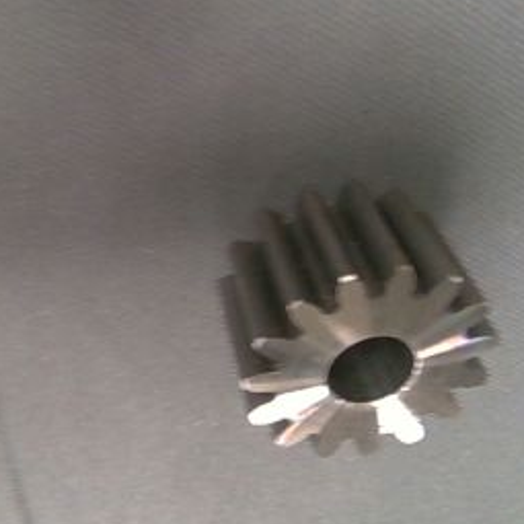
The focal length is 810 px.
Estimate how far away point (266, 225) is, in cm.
14.0
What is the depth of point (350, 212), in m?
0.136
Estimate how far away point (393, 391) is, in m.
0.134
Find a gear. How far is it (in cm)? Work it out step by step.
Pixel: (360, 344)
Opposite edges: (355, 183), (373, 441)
Size in pixels = √((373 − 355)² + (441 − 183)²) = 259 px
Physical size ≈ 4.5 cm
Depth = focal length × physical size ÷ size in pixels = 810 × 4.5 ÷ 259 = 14.1 cm
